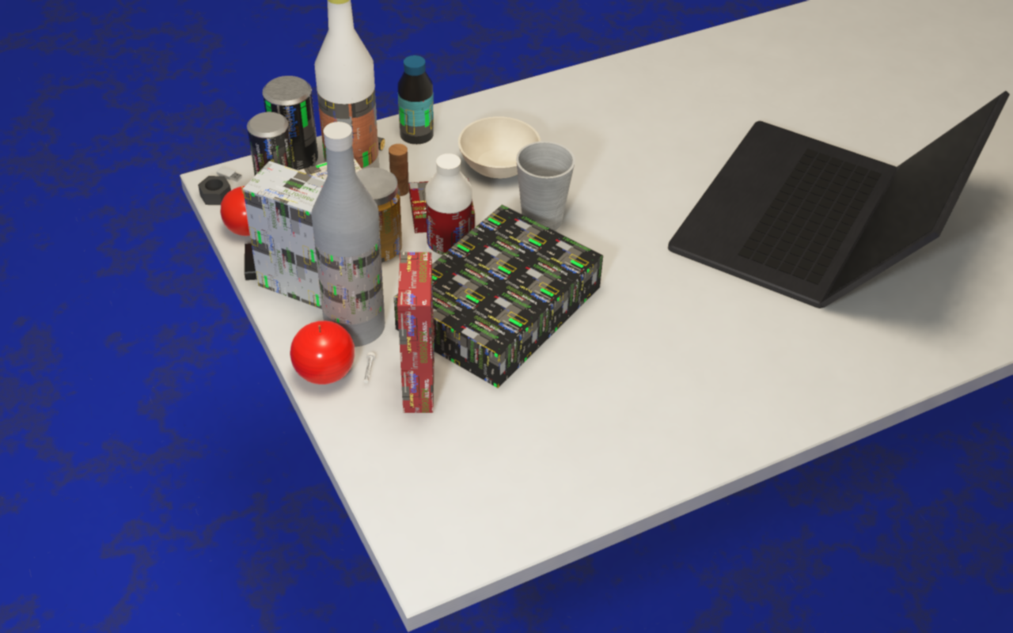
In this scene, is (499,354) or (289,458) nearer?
(499,354)

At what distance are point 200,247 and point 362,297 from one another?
136.5cm

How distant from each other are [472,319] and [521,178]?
0.24 metres

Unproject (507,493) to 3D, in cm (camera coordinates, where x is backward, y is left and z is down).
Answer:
(-141.1, -0.1, 19.6)

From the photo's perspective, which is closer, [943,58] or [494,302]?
[494,302]

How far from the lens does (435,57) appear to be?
10.824 ft

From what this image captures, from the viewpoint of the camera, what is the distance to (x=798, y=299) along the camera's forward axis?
1631 millimetres

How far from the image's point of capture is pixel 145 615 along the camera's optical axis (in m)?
2.13

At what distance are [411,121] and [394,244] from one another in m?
0.25

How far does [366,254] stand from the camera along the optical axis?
4.796ft

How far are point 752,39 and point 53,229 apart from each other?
1.60m

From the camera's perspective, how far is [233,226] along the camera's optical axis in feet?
5.46

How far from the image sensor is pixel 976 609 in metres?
2.18

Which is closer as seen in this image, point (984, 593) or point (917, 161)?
point (917, 161)

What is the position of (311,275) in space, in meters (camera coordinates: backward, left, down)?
(-1.567, 0.240, -0.050)

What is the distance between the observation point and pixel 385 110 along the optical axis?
3.13 m

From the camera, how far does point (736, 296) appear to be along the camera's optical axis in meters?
1.64

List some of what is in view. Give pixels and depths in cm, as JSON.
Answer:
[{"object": "bowl", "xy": [495, 145], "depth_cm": 183.3}, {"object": "cylinder", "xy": [400, 166], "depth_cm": 172.4}]
